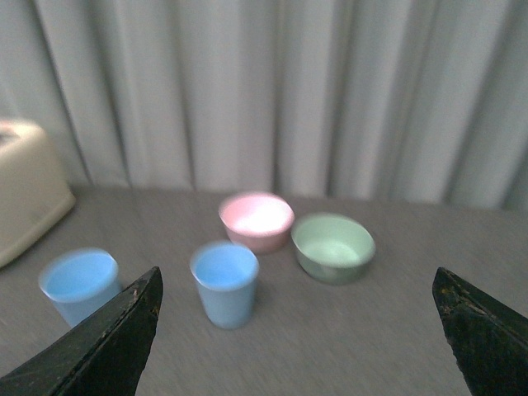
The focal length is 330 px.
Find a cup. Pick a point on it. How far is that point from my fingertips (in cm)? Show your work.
Where the fingertips would meet: pixel (290, 275), depth ≈ 10.0 cm
Cup: pixel (224, 267), depth ≈ 43.0 cm
Ahead = object depth − fingertip depth = 43.0 − 10.0 = 33.0 cm
Right of the fingertips ≈ -6.0 cm
Down from the fingertips ≈ 6.3 cm
Straight-line distance = √(ahead² + right² + down²) = √(33.0² + (-6.0)² + 6.3²) = 34.1 cm
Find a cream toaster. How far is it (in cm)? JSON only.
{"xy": [35, 194], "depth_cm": 53.9}
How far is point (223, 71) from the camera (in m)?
0.568
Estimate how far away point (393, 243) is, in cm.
55.3
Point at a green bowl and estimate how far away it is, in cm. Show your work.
Position in the image: (334, 247)
Edges: (297, 222), (362, 270)
Size in the image = √((362 − 297)² + (270 − 222)²) = 81 px
Actual size ≈ 12.2 cm
Depth = focal length × actual size / size in the image = 330 × 12.2 / 81 = 49.7 cm
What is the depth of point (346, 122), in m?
0.645
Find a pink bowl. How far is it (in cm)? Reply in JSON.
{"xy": [257, 219], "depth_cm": 60.1}
